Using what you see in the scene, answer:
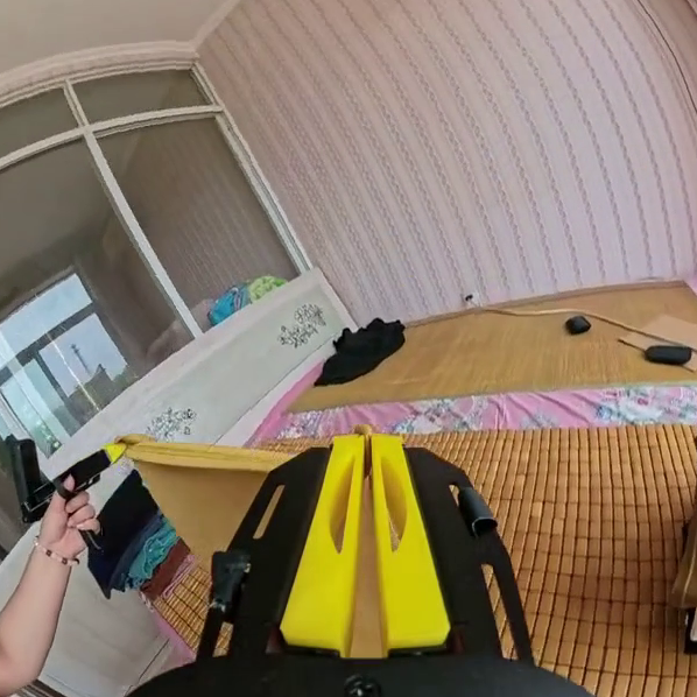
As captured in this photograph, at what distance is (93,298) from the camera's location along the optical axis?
3.817 feet

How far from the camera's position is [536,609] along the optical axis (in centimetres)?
31.4

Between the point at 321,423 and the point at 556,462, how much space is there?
32.97 inches

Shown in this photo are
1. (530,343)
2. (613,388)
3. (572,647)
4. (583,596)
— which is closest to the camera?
(572,647)

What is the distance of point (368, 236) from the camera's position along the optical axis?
1.696 meters

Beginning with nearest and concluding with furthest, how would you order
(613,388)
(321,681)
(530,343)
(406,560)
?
(321,681) < (406,560) < (613,388) < (530,343)

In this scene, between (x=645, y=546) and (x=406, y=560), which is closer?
(x=406, y=560)

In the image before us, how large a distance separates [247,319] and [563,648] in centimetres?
159.7

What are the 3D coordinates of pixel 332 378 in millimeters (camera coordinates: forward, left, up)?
(1500, 73, -133)

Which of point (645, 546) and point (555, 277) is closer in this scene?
point (645, 546)

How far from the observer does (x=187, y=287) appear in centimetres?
150.5

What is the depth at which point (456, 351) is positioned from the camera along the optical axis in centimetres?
121.3

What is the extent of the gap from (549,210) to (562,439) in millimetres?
1066

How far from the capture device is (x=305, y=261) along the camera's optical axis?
194.0 cm

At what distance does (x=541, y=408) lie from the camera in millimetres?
714

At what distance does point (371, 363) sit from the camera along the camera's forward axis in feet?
4.813

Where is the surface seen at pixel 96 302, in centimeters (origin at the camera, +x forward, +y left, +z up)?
(116.8, 104.8, 25.7)

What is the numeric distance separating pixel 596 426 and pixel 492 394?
1.057 ft

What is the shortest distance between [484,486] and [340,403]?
76.1 centimetres

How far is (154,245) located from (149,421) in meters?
0.816

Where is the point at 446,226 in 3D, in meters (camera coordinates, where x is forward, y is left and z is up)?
(1.474, -0.443, 0.585)

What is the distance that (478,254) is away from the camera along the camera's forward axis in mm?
1453

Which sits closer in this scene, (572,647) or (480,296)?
(572,647)
